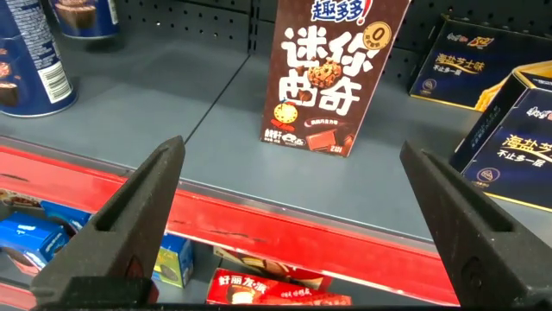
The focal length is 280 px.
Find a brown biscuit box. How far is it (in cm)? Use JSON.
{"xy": [334, 34], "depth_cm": 21.1}
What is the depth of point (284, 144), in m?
0.280
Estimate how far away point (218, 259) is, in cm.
61.1
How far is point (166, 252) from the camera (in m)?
0.492
